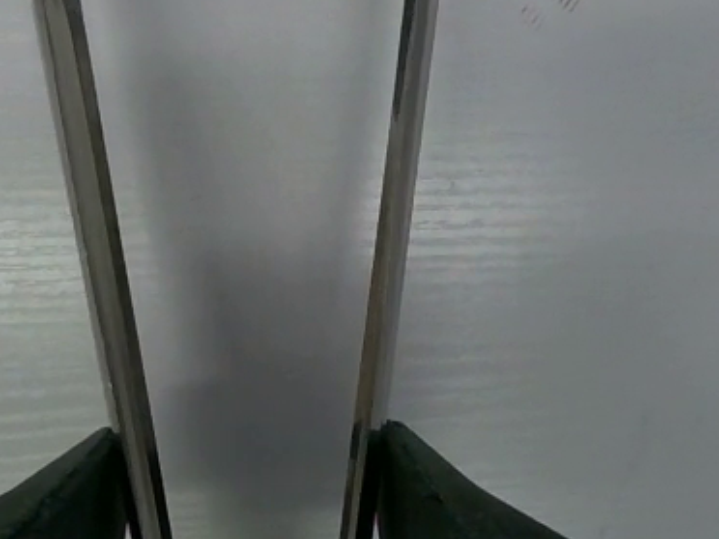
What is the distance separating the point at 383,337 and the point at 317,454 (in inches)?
1.18

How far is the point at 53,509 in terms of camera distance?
0.095 meters

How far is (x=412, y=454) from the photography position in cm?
12.3

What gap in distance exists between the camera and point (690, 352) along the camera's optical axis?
177 millimetres

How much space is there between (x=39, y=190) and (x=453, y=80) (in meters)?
0.090

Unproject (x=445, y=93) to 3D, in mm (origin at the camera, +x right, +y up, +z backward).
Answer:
(17, 36, -166)

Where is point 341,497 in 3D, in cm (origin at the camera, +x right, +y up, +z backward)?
(-0.4, -5.1, -16.9)

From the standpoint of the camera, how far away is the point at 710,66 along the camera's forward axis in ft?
0.566

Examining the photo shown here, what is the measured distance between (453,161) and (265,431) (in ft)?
0.232

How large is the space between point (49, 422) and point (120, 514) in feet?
0.120

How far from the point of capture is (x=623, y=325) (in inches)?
6.86

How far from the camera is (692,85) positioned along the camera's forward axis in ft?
0.566

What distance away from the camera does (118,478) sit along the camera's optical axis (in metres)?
0.134

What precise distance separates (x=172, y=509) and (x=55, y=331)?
0.047m

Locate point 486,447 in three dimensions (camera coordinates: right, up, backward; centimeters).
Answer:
(2.8, -4.0, -17.2)

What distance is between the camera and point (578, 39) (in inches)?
6.64

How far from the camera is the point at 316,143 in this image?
0.163m

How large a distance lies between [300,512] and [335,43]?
102 mm
